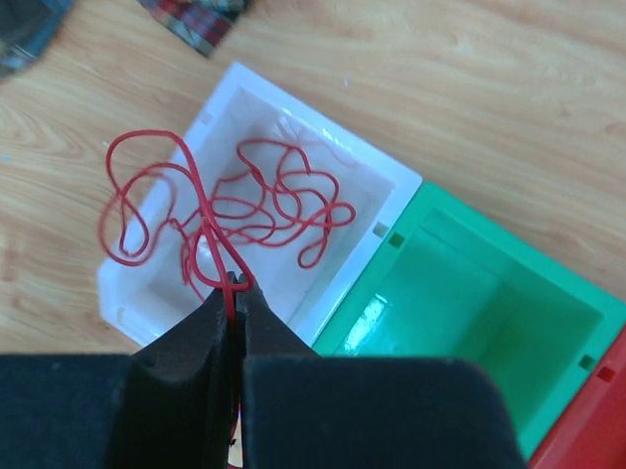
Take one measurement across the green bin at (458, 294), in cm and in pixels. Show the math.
Real span ≈ 12.2 cm
Edges: (369, 263), (575, 393)
Span in the image = sqrt((575 - 369)^2 + (393 - 263)^2) = 244 px
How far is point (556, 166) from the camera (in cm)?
29.0
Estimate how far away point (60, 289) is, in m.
0.324
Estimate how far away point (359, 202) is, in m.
0.298
